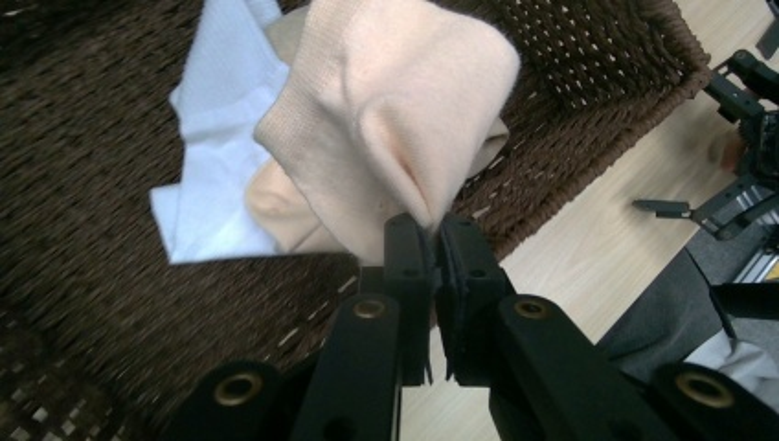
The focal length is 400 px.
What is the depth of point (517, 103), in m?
0.312
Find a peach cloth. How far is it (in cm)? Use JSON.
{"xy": [395, 120], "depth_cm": 10.6}
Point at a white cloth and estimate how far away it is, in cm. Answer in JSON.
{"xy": [221, 129], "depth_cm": 24.4}
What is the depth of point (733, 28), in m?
0.381
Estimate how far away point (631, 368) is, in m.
0.461
